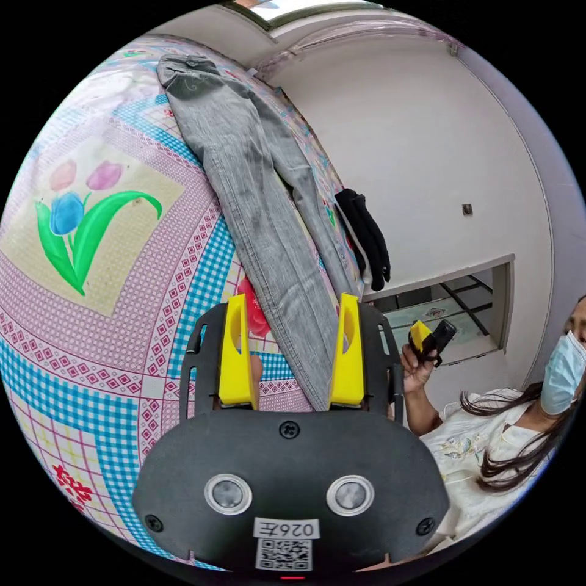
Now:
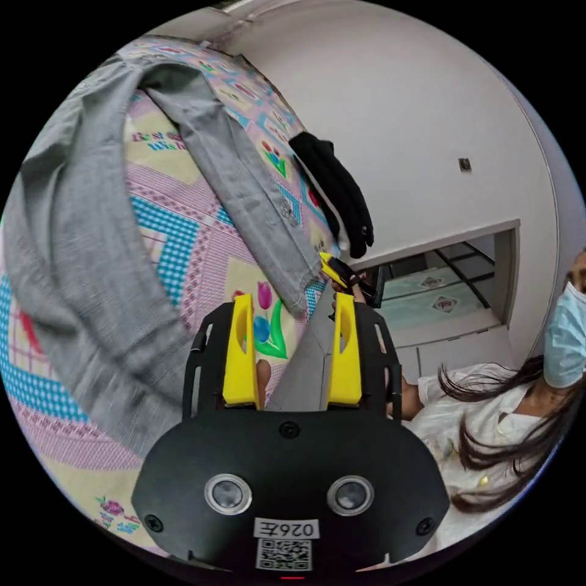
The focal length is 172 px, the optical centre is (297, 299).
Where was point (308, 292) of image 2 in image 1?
hidden
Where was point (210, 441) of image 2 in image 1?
on the gripper
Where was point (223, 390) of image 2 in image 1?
on the gripper
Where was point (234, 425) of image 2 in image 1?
on the gripper
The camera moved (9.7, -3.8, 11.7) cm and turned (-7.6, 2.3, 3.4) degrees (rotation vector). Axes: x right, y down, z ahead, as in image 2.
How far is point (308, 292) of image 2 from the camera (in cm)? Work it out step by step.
Same point in image 1: hidden, so can't triangulate
Estimated depth: about 38.5 cm
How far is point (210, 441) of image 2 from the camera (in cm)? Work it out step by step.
Same point in image 1: it moves with the camera, so can't triangulate
Estimated depth: about 4.0 cm
